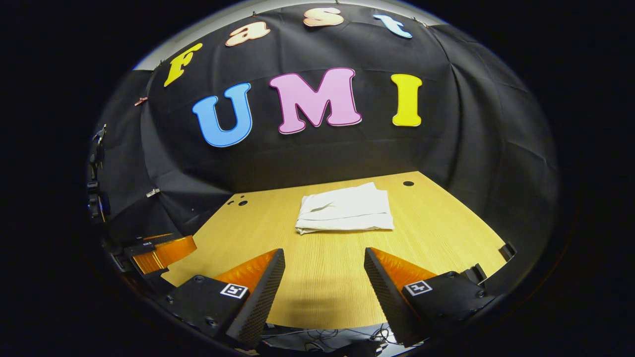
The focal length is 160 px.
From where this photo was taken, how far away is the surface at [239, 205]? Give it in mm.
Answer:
The surface at [239, 205] sits about 780 mm away.
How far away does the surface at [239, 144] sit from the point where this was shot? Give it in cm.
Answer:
That's 67.7 cm.
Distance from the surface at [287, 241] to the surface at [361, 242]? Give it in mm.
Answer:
Best guess: 239 mm.
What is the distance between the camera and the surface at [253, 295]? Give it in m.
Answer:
0.067 m, roughly.
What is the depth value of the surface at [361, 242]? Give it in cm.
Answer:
42.9 cm, roughly.
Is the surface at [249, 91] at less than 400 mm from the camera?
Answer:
no
